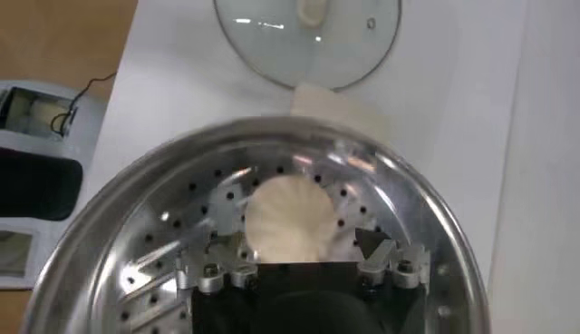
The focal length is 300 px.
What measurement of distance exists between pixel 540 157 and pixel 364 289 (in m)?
0.495

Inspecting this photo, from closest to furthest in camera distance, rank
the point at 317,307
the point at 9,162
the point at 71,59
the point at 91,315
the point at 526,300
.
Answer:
the point at 317,307 < the point at 91,315 < the point at 526,300 < the point at 9,162 < the point at 71,59

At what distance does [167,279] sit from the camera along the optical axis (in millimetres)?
262

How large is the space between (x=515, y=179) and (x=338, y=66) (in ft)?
1.089

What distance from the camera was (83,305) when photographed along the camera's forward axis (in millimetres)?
222

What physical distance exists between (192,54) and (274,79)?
11.7cm

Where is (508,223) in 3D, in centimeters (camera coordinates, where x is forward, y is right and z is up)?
(46.1, 33.8, -8.0)

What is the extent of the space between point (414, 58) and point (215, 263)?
17.53 inches

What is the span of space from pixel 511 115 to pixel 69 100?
109.2cm

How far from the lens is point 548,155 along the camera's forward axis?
1.557 feet

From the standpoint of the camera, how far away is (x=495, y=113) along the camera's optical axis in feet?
1.563

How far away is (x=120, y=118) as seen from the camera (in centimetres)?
39.0

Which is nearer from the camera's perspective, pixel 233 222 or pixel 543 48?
pixel 233 222

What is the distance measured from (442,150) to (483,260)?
0.179 m

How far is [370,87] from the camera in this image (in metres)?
0.450

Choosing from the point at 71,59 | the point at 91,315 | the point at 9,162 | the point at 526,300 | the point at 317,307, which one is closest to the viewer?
the point at 317,307

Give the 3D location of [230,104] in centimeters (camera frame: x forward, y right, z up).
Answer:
(41.4, -8.5, 9.3)

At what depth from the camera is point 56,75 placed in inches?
41.50

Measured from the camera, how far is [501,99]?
1.575 feet

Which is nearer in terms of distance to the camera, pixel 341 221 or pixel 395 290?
pixel 395 290

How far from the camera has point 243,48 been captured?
420mm

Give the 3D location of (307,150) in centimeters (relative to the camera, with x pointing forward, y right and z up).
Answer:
(26.7, 1.4, 2.0)

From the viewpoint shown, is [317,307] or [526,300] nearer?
[317,307]
